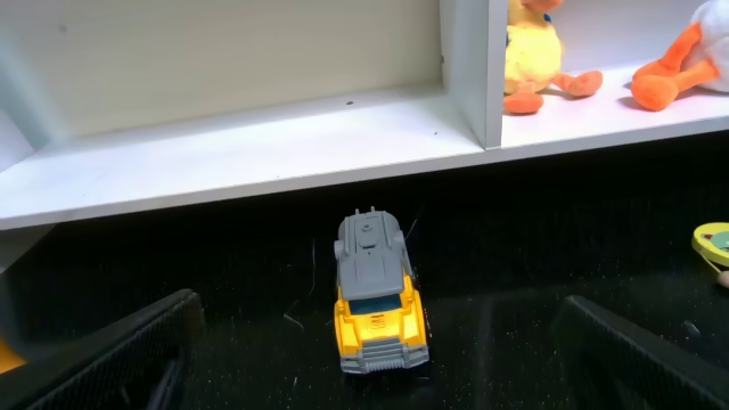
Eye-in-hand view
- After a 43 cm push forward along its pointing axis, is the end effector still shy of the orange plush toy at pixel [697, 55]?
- nope
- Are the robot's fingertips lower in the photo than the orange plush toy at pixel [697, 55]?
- yep
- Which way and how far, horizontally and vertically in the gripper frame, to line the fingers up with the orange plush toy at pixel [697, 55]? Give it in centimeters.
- right by 28.4 cm, up by 5.1 cm
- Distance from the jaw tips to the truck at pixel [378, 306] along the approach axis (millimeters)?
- 107 mm
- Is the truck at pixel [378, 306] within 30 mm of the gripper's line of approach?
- nope
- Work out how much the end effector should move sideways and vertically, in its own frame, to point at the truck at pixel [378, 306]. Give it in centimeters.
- right by 1.0 cm, down by 8.4 cm
